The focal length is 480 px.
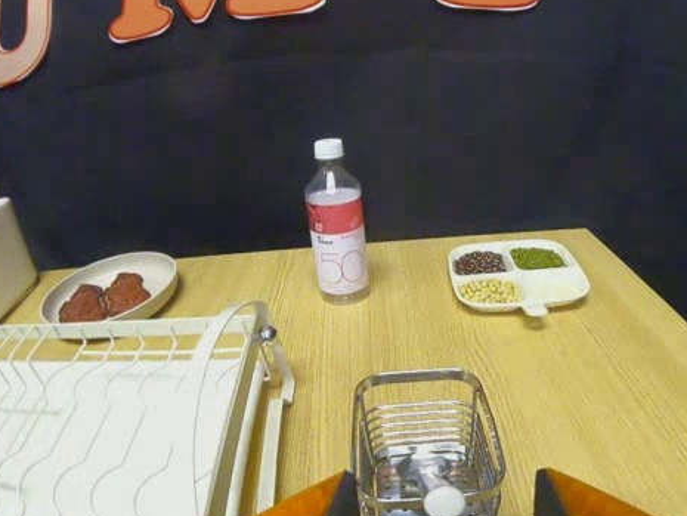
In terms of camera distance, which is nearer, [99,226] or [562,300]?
[562,300]

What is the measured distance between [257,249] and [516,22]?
1.820ft

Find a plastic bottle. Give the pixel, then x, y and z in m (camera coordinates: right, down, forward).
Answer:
(337, 226), at (-0.007, -0.035, 0.483)

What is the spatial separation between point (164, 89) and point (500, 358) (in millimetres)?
628

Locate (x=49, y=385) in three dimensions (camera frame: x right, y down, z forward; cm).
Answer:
(-30.5, 13.6, 40.7)

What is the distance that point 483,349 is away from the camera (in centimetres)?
41.9

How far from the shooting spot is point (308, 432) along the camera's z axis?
1.118 ft

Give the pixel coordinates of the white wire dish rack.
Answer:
(76, 426)

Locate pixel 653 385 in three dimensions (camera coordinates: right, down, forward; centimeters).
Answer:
(25.5, 12.2, 33.0)

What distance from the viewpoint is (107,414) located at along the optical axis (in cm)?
36.5

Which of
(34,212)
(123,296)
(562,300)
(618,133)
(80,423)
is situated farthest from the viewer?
(34,212)

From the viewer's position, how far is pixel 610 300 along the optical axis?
0.464 metres

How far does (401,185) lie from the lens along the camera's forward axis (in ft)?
2.328

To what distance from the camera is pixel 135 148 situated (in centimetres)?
70.5

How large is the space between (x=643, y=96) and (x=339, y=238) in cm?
54.0

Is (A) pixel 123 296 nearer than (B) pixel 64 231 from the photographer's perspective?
Yes

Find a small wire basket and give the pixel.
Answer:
(429,463)

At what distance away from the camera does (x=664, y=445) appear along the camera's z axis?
263 mm

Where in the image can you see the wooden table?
[636,426]

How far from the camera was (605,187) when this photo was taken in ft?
2.236

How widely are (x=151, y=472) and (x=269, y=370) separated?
142 mm
